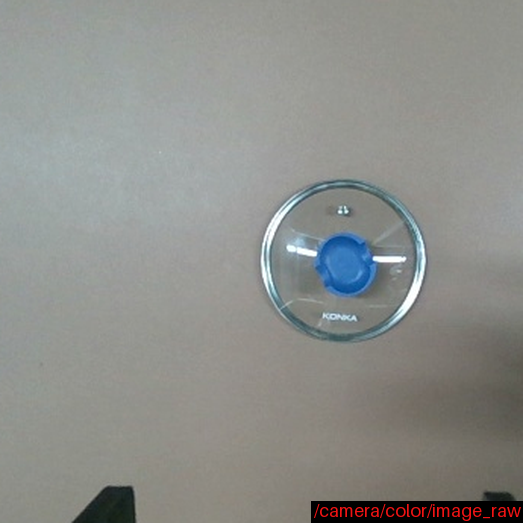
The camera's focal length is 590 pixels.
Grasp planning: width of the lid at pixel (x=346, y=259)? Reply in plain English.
Approximately 0.172 m.
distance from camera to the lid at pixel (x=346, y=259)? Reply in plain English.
0.569 m, roughly.
